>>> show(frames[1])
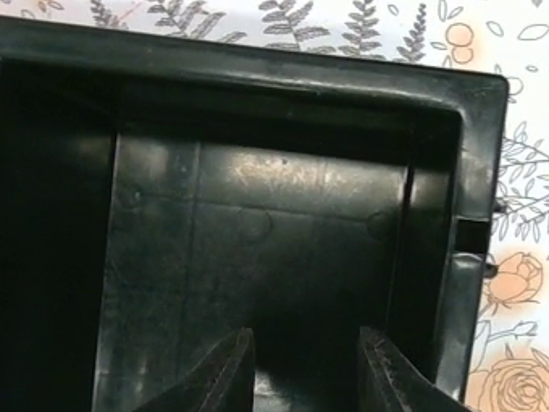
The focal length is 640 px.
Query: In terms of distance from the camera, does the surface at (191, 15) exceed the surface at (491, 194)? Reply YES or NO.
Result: YES.
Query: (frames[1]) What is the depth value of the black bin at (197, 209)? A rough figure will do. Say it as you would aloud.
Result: Two hundred nineteen millimetres.
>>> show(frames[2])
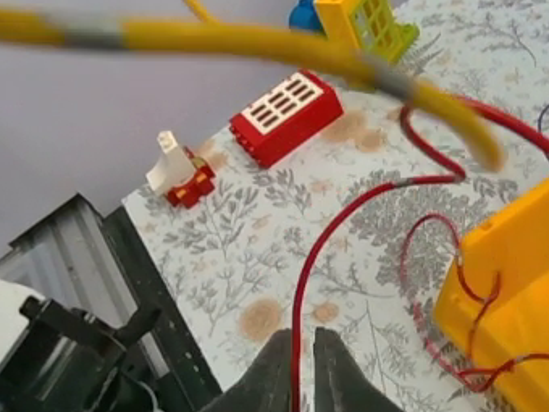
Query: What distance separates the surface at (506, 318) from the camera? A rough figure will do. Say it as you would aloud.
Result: Four hundred twenty-two millimetres.
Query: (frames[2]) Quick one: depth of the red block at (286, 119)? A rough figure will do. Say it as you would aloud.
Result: Six hundred twenty-two millimetres.
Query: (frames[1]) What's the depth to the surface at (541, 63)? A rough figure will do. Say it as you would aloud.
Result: Two hundred ten millimetres.
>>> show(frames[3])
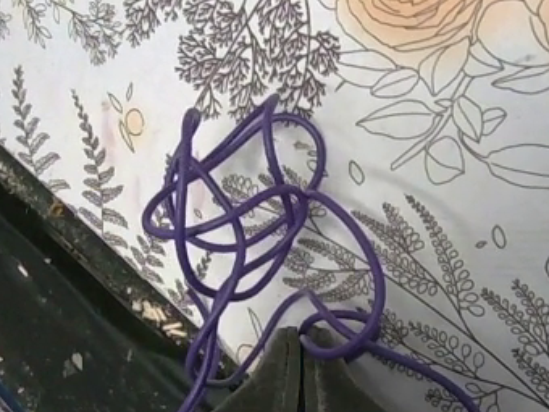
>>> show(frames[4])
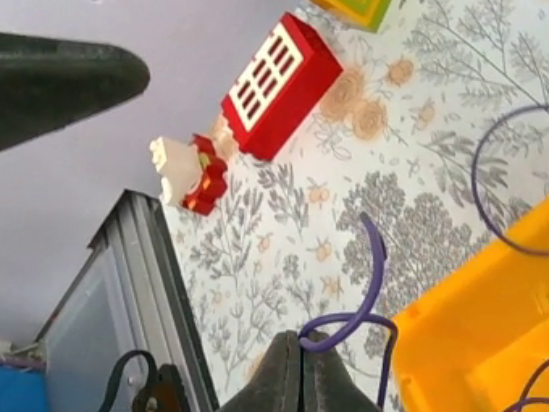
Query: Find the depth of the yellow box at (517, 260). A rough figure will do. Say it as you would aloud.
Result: Two hundred fifty-eight millimetres.
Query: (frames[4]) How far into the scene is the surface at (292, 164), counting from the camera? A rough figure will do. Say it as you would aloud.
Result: Five hundred six millimetres.
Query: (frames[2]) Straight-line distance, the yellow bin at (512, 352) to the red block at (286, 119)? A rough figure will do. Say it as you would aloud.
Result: Three hundred thirty-seven millimetres.
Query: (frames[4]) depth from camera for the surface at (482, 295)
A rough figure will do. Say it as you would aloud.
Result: Two hundred seventy-four millimetres.
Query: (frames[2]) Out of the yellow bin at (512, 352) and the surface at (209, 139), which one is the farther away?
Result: The surface at (209, 139).
